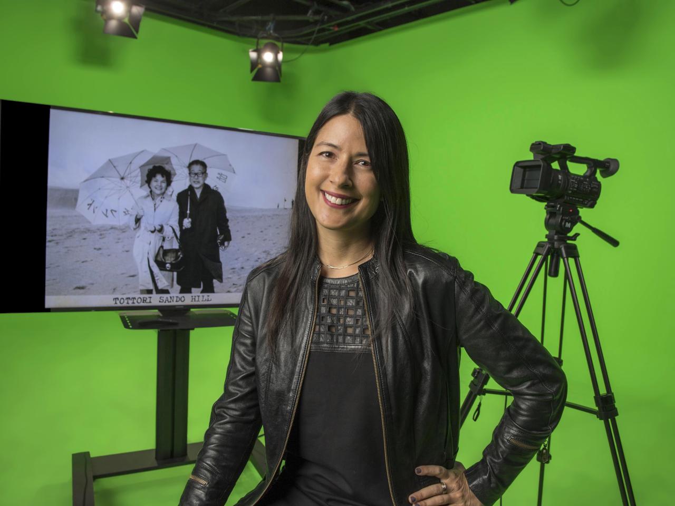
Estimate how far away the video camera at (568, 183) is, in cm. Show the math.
Endpoints: (515, 162), (609, 177)
Actual size ≈ 34.9 cm
Size in the image = √((609 - 515)² + (177 - 162)²) = 95 px
Focal length ≈ 590 px
Depth = focal length × actual size / size in the image = 590 × 34.9 / 95 = 216.7 cm
